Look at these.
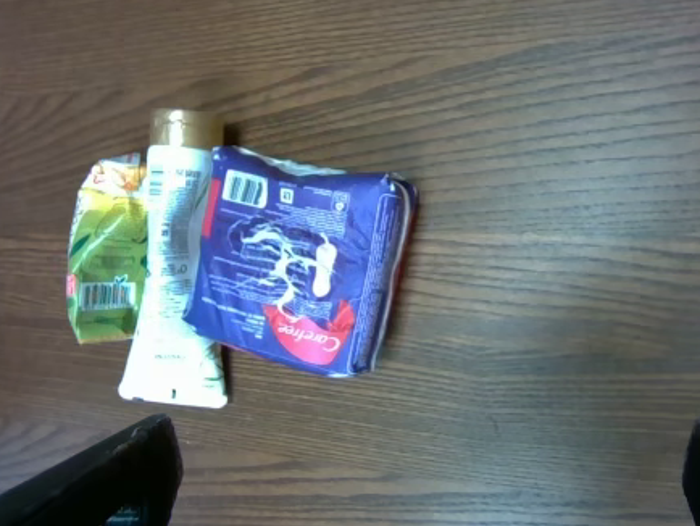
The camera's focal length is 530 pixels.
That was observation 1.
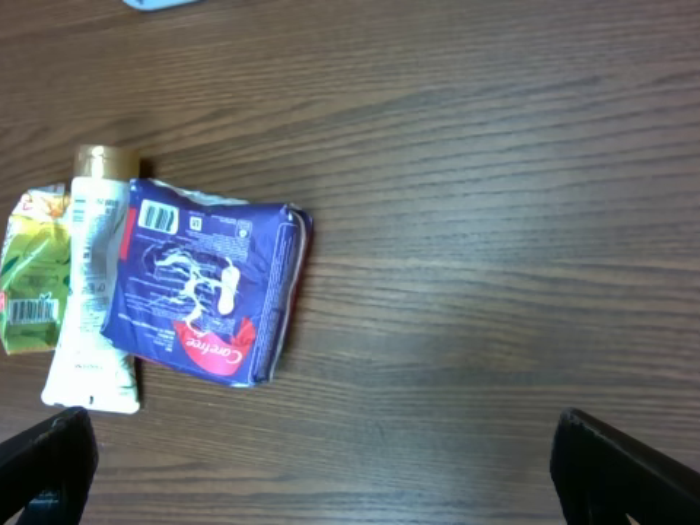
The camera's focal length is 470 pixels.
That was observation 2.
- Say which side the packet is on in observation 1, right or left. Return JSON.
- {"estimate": "left"}
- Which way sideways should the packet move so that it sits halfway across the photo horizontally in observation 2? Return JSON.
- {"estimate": "right"}
